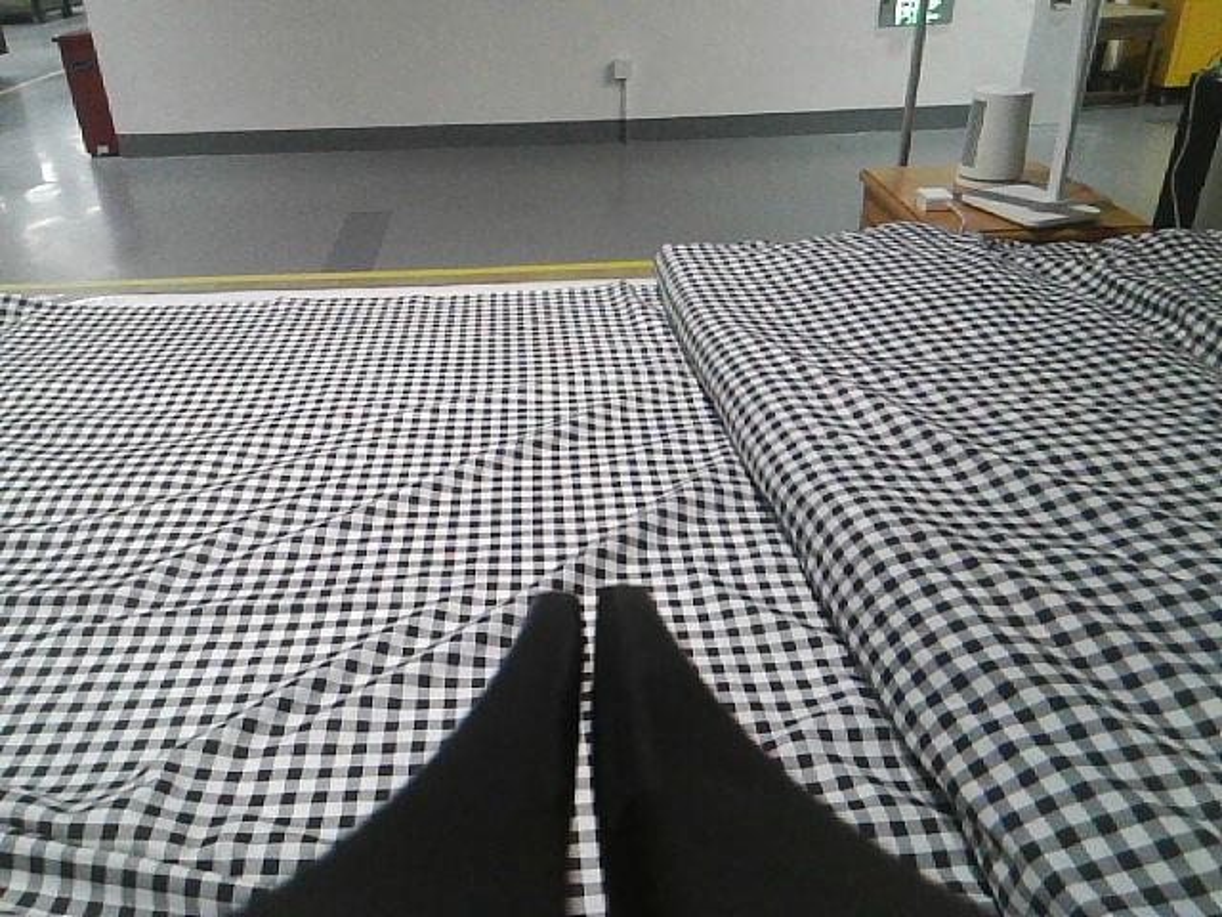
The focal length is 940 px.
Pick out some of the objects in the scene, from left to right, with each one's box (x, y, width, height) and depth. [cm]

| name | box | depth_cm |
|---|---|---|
| black and white checkered tablecloth | [0, 285, 987, 630] | 88.6 |
| black and white checkered tablecloth | [659, 225, 563, 692] | 83.4 |
| wooden side table | [859, 164, 292, 79] | 198.0 |
| small white box | [916, 187, 37, 25] | 184.2 |

